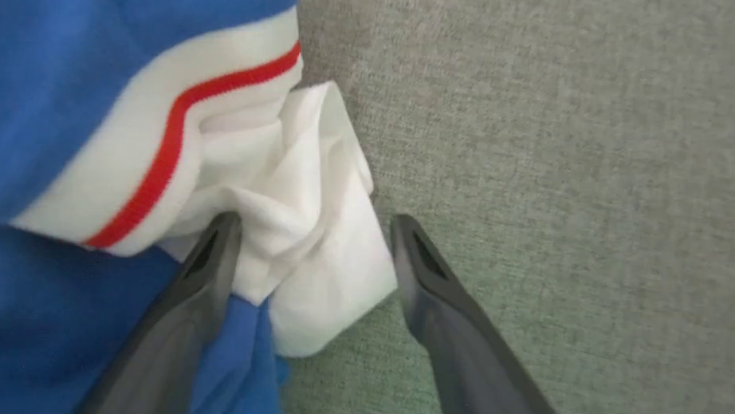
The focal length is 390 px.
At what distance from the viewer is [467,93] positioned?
0.126 meters

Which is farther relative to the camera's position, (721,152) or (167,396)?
(721,152)

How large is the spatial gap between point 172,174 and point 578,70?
12.5 cm

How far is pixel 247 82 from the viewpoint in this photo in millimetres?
88

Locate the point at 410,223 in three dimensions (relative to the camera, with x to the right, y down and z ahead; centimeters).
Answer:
(1.0, 0.4, 10.5)

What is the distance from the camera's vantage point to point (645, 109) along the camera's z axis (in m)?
0.132

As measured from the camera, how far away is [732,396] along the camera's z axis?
0.129 metres

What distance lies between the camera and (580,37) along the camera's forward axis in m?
0.132

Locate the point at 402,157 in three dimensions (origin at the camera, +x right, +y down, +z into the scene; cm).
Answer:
(1.0, -1.5, 12.3)

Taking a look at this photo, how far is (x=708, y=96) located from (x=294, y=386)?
158mm

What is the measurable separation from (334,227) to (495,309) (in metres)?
0.054

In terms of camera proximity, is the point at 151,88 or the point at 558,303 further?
the point at 558,303

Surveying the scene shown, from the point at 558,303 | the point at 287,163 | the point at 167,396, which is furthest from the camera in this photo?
the point at 558,303

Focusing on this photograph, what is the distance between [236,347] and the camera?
97 mm

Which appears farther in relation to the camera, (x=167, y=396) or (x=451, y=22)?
(x=451, y=22)

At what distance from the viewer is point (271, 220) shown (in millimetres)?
100

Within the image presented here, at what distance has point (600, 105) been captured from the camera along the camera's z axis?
130 millimetres

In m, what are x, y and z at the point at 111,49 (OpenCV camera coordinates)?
(-0.045, -0.028, 0.062)

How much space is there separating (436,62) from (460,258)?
2.41 inches

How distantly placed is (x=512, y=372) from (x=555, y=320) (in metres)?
0.063

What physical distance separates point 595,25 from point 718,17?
0.045 meters

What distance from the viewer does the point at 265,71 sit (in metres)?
0.090

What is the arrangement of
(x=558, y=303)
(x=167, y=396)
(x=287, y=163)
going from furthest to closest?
(x=558, y=303) → (x=287, y=163) → (x=167, y=396)
